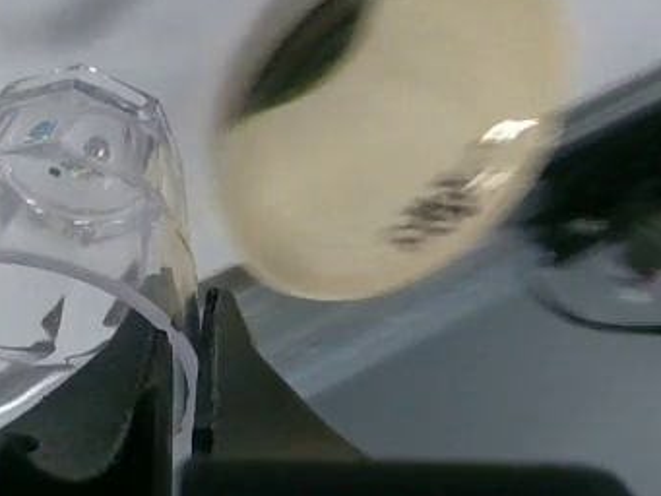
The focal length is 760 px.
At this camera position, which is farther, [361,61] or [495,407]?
[495,407]

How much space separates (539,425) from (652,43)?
278mm

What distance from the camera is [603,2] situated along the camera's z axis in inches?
13.14

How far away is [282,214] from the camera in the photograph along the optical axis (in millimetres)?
305

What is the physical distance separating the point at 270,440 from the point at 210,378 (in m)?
0.063

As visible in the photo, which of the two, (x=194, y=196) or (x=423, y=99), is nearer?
(x=194, y=196)

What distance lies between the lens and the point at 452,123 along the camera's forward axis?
32.6cm

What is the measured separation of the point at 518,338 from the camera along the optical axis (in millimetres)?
462

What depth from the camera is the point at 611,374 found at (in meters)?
0.549

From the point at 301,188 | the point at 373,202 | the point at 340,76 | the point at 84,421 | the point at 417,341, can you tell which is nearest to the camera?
the point at 84,421

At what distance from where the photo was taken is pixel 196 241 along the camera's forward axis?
299 mm

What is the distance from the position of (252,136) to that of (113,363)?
182 millimetres

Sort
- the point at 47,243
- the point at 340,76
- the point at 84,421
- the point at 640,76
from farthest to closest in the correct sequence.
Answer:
the point at 640,76 > the point at 340,76 > the point at 47,243 > the point at 84,421

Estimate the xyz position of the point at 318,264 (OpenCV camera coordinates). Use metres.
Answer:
(-0.006, 0.007, 0.327)

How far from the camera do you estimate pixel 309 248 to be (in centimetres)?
32.1

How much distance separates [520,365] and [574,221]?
114 millimetres

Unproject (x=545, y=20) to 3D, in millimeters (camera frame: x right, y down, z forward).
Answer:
(82, -88, 302)

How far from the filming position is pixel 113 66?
23.7 cm

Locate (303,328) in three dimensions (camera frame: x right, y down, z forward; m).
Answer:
(-0.014, 0.037, 0.361)

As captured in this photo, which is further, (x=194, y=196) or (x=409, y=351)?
(x=409, y=351)

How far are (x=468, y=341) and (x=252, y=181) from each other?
0.199 meters

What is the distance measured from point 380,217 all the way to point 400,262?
2.4cm

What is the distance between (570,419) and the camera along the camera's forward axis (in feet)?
1.838
